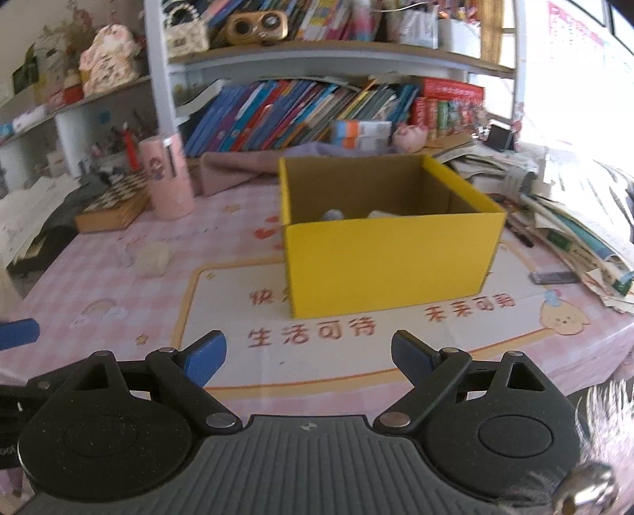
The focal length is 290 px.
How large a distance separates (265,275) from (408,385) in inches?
8.71

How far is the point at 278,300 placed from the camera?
34.0 cm

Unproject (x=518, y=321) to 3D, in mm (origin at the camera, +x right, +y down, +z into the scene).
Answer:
(254, 69, 285)

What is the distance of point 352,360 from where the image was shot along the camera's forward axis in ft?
0.89

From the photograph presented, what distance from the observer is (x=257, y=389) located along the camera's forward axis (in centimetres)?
24.7

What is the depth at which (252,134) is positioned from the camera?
2.312 feet

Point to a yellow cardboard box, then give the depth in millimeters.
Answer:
(390, 258), 275 millimeters

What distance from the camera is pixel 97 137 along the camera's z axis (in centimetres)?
78.8

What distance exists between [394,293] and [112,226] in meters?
0.54

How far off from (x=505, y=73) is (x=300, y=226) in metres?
0.80

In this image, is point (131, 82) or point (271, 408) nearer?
point (271, 408)

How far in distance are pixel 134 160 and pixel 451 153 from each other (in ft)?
2.60

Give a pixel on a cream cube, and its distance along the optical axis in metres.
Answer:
(153,258), 0.379 metres

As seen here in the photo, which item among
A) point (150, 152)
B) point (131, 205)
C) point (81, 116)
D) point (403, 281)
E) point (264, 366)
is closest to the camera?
point (264, 366)

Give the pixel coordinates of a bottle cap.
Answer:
(334,214)

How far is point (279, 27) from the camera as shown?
50.8 cm

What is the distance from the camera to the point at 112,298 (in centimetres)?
34.8

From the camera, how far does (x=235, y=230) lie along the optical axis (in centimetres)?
47.8

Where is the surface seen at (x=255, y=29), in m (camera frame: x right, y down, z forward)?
(-0.115, -0.523, 0.500)

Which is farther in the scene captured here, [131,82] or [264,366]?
[131,82]
